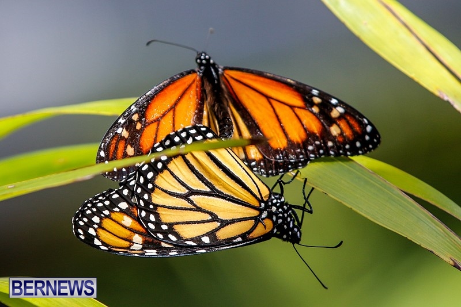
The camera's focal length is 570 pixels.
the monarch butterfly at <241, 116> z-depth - 6in
